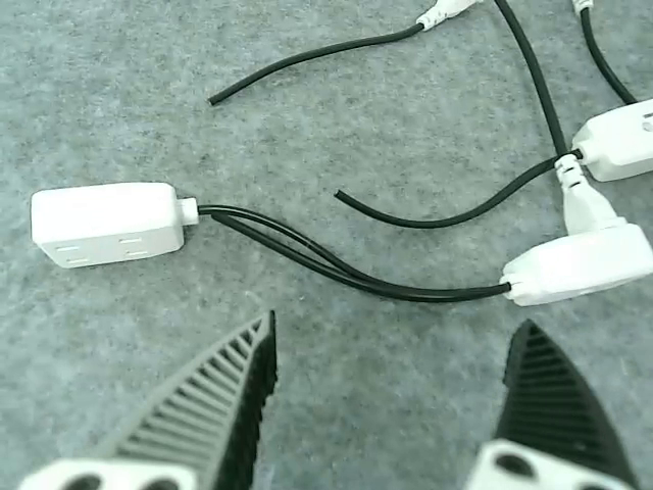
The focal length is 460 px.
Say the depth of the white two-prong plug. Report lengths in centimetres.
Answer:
Roughly 19.8 centimetres from the viewpoint.
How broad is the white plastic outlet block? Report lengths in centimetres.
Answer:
Roughly 3.2 centimetres.
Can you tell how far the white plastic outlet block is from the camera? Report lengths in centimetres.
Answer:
It's 16.7 centimetres away.
